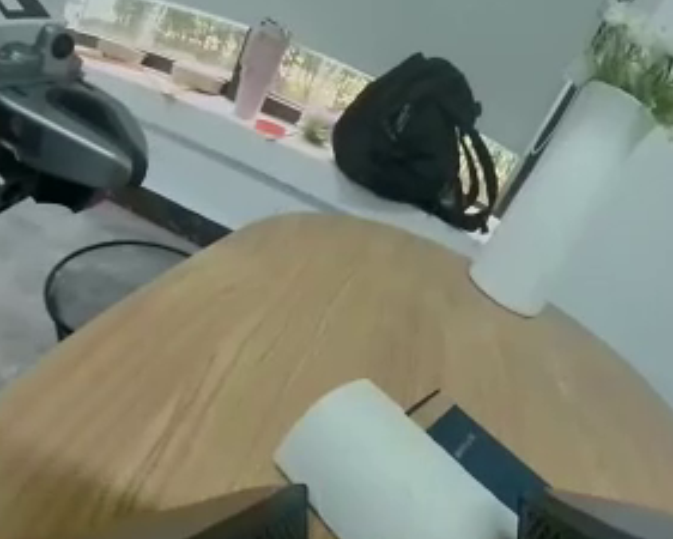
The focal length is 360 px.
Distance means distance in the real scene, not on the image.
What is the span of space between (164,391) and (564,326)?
0.39 metres

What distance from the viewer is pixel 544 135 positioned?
912 mm

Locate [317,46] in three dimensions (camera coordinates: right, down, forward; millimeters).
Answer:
(-75, -657, 1014)

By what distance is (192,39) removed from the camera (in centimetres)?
117.9

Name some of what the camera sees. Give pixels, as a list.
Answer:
- cup (408,513)

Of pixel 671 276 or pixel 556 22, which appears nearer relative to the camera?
pixel 671 276

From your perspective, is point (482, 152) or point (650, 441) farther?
point (482, 152)

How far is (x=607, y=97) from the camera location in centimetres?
25.5

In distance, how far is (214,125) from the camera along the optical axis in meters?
0.93

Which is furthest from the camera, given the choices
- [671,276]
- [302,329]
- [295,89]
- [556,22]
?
[295,89]

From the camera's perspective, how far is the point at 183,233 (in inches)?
43.17

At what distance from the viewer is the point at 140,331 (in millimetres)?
157

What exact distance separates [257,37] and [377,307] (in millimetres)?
911

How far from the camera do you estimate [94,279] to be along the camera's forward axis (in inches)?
32.04

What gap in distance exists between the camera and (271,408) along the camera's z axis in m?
0.15

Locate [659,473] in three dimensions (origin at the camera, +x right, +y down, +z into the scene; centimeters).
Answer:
(24.2, 15.4, 18.0)

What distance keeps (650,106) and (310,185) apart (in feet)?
2.50

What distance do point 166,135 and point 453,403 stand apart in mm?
1069
